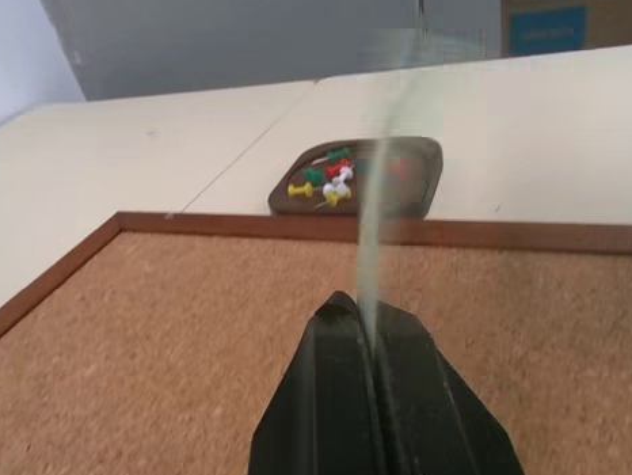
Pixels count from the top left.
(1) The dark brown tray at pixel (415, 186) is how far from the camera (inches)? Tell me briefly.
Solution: Looking through the camera, the dark brown tray at pixel (415, 186) is about 11.1 in away.
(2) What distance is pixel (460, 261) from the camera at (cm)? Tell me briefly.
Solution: In this image, the depth of pixel (460, 261) is roughly 21.2 cm.
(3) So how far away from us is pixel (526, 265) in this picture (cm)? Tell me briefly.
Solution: The range from the camera to pixel (526, 265) is 20.1 cm.
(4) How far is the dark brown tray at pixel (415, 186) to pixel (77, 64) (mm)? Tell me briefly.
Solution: From the dark brown tray at pixel (415, 186) to pixel (77, 64) it is 654 mm.
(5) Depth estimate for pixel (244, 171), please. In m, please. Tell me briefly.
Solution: From the lens, pixel (244, 171) is about 0.372 m away.
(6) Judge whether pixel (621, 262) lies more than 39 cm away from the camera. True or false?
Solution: false
